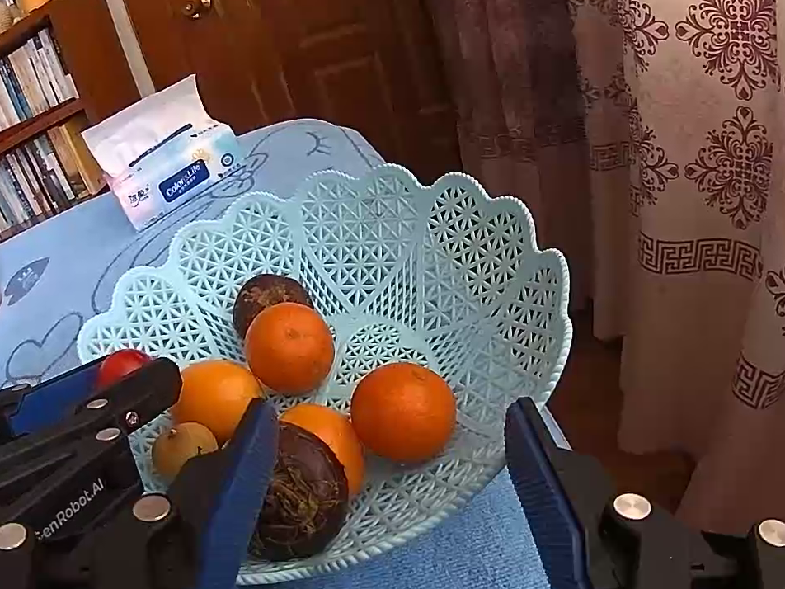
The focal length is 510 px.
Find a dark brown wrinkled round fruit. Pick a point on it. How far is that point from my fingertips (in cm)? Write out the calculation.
Where the fingertips would meet: pixel (391, 422), depth ≈ 12.9 cm
Dark brown wrinkled round fruit: pixel (266, 290), depth ≈ 24.9 cm
Forward = object depth - fingertip depth = 24.9 - 12.9 = 12.0 cm
Right of the fingertips ≈ -6.1 cm
Down from the fingertips ≈ -3.2 cm
Total distance = sqrt(forward^2 + right^2 + down^2) = sqrt(12.0^2 + (-6.1)^2 + (-3.2)^2) = 13.8 cm
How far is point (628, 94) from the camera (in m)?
0.586
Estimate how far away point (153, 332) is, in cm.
24.0
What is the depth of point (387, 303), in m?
0.259
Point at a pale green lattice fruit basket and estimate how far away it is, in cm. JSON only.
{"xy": [440, 275], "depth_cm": 24.4}
